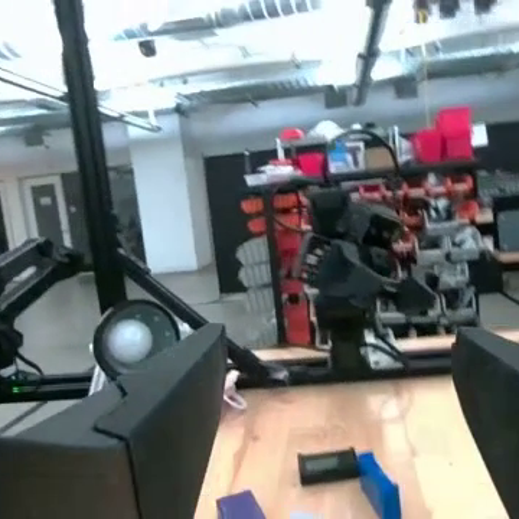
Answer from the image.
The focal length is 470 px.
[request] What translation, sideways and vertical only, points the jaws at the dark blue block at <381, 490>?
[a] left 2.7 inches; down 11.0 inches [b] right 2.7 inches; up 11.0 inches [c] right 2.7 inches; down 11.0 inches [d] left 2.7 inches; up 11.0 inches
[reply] [c]
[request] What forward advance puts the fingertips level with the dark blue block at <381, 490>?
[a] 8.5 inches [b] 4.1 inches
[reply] [a]
